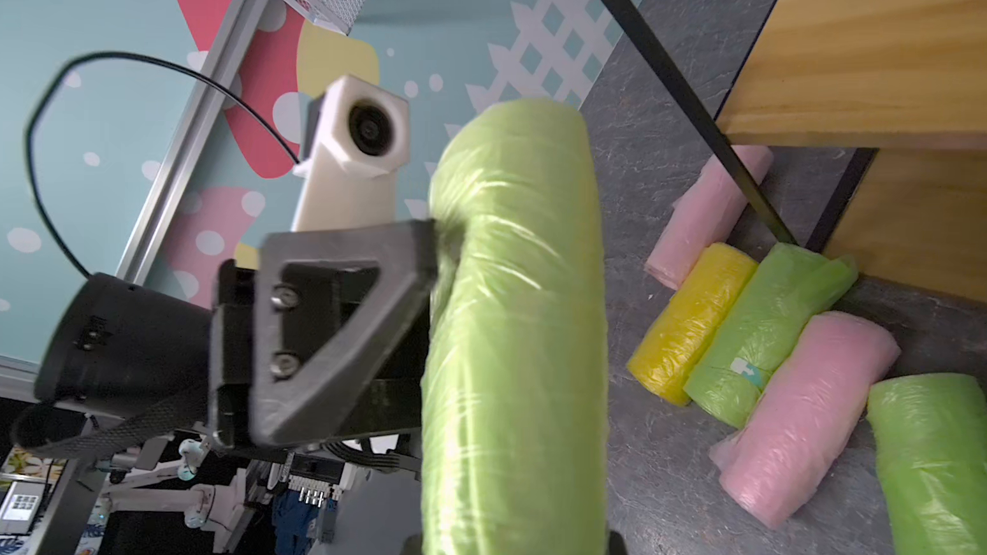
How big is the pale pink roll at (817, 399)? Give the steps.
Actual span ≈ 14.0 cm
Edges: (738, 503), (875, 324)
Apparent span = √((875 − 738)² + (503 − 324)²) = 225 px
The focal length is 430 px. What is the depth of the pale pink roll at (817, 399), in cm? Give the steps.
Depth = focal length × actual span ÷ apparent span = 430 × 14.0 ÷ 225 = 26.8 cm
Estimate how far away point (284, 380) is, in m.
0.136
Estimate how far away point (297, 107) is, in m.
0.543
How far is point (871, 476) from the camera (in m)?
0.284
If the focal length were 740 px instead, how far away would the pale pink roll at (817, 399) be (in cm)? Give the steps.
Depth = focal length × actual span ÷ apparent span = 740 × 14.0 ÷ 225 = 46.0 cm
